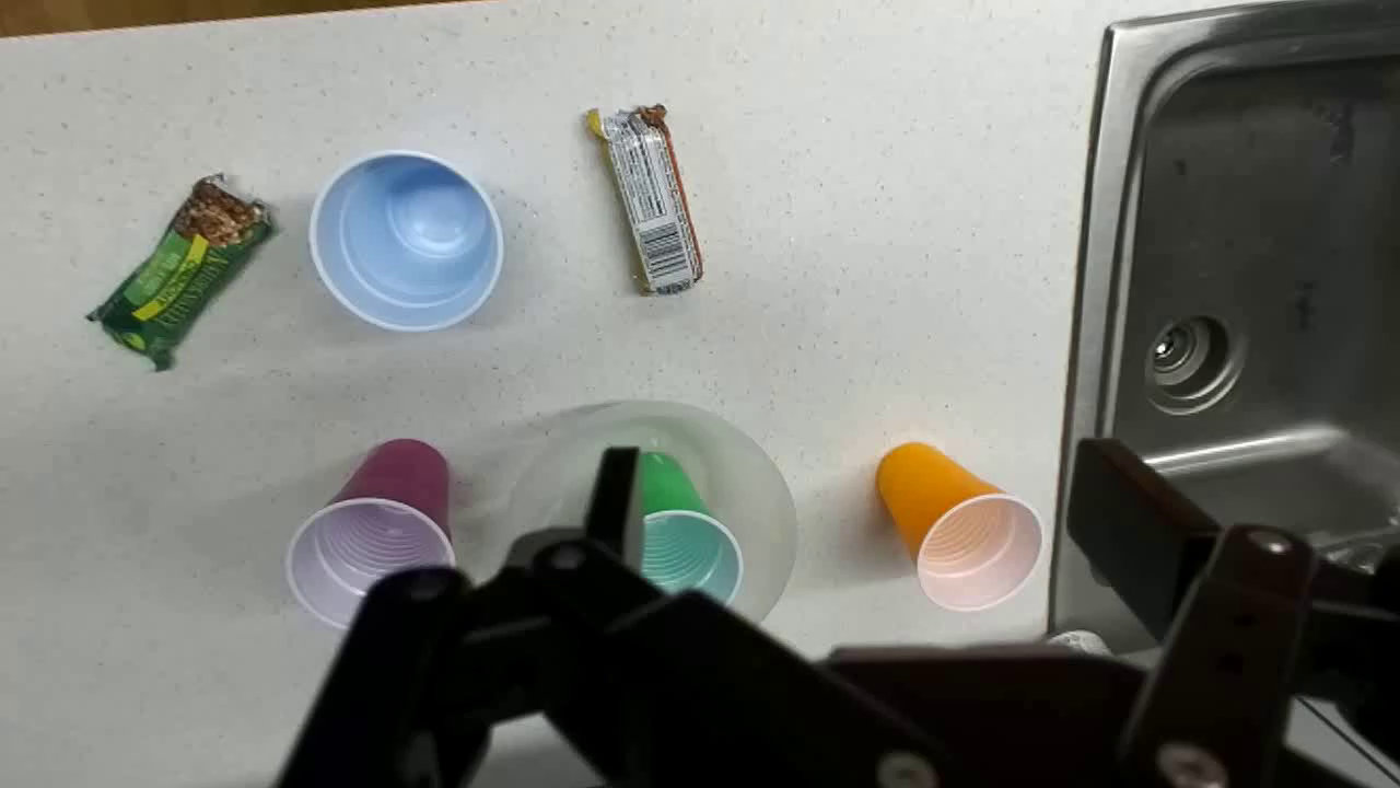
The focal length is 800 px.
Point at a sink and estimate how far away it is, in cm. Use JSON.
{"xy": [1258, 242], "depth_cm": 74.8}
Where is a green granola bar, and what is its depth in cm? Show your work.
Position in the image: (175, 282)
Edge pixels: (124, 347), (240, 196)
Span in pixels = √((240 − 124)² + (347 − 196)²) = 190 px
True span ≈ 12.1 cm
Depth = focal length × true span / span in pixels = 800 × 12.1 / 190 = 50.9 cm
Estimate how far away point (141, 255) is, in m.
0.490
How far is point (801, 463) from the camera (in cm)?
62.6
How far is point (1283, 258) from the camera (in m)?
0.761
